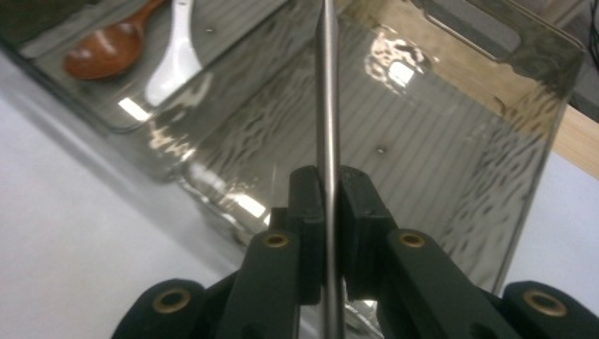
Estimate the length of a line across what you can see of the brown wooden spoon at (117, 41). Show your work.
True size ≈ 3.2 cm
Endpoints: (109, 26), (130, 64)
Size in the image = sqrt((130 - 109)^2 + (64 - 26)^2) = 43 px
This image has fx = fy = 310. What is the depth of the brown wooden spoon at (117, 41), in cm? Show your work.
Distance from the camera = focal length * true size / size in the image = 310 * 3.2 / 43 = 23.1 cm
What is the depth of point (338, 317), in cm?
8.5
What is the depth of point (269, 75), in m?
0.24
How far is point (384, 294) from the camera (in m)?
0.07
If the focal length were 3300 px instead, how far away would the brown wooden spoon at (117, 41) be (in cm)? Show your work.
Distance from the camera = focal length * true size / size in the image = 3300 * 3.2 / 43 = 245.6 cm
